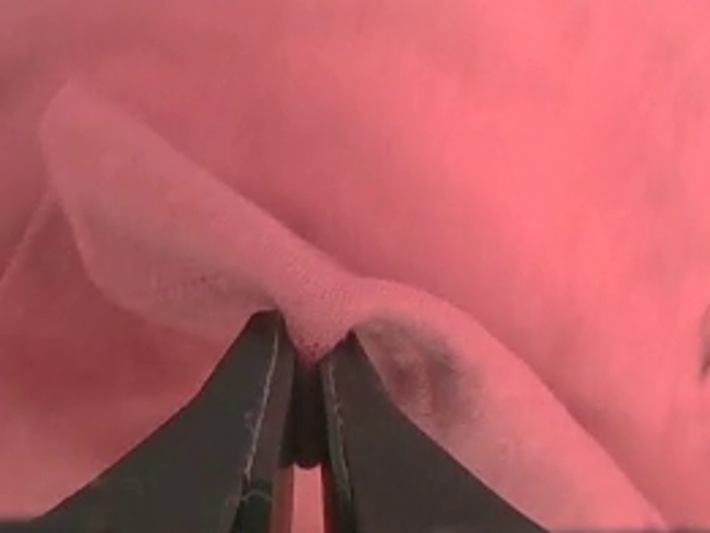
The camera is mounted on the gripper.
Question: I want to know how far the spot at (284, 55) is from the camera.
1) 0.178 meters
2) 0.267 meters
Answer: 1

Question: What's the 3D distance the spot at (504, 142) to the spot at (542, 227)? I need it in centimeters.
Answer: 1.6 centimeters

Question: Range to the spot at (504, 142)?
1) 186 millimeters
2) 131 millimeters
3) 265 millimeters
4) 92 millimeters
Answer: 1

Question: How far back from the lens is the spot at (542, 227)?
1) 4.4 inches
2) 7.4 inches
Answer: 2

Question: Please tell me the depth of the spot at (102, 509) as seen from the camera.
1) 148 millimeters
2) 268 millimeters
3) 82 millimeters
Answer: 3

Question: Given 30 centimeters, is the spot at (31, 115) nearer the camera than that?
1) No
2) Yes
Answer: 2

